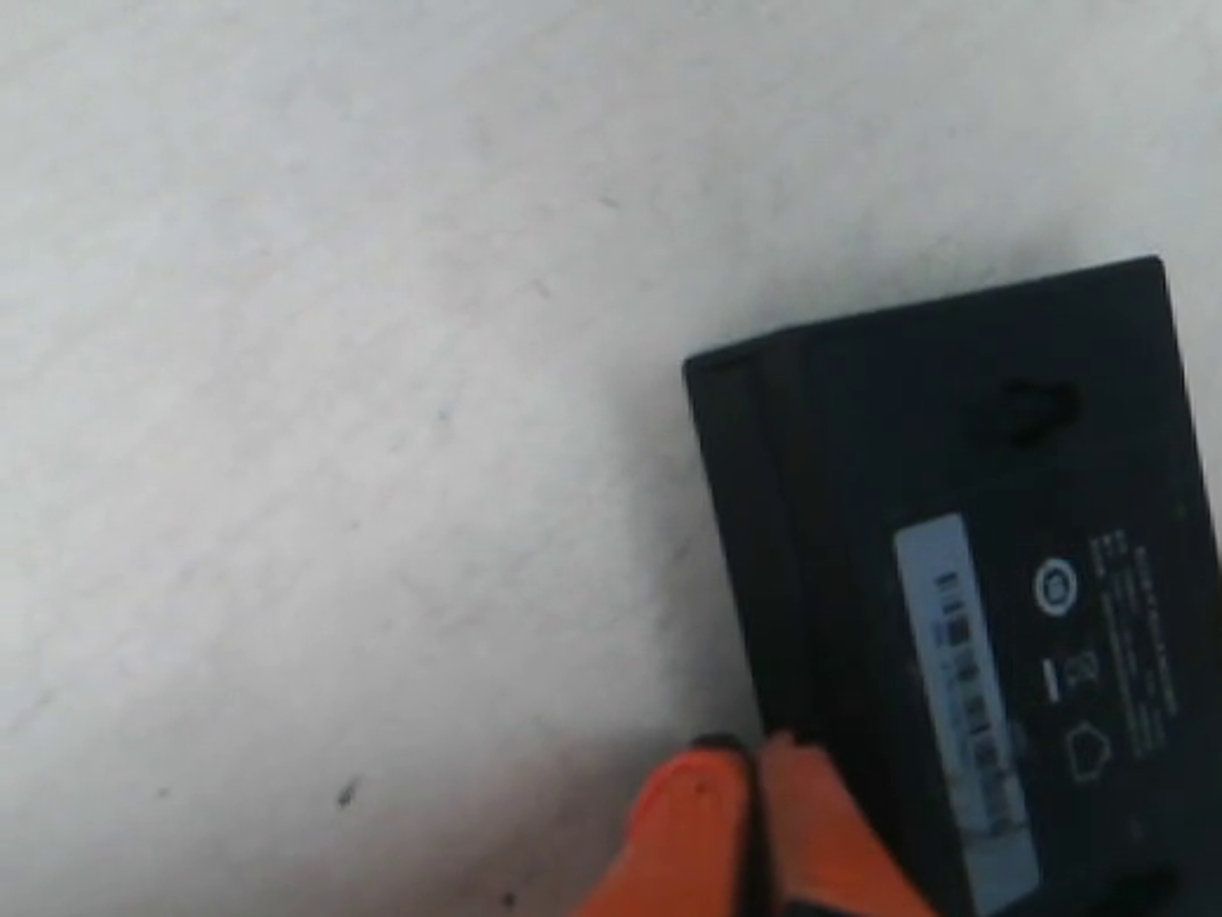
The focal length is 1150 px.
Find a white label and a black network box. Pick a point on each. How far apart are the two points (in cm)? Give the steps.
White label: pixel (943, 598), depth: about 11.7 cm
Black network box: pixel (957, 492), depth: about 11.9 cm
Offset in the image plane: about 1.1 cm
Depth offset = 11.9 - 11.7 = 0.2 cm
Distance = sqrt(offset in the image plane^2 + depth offset^2) = sqrt(1.1^2 + 0.2^2) = 1.1 cm
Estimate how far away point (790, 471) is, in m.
0.116
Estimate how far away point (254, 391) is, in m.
0.106
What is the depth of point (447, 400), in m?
0.116
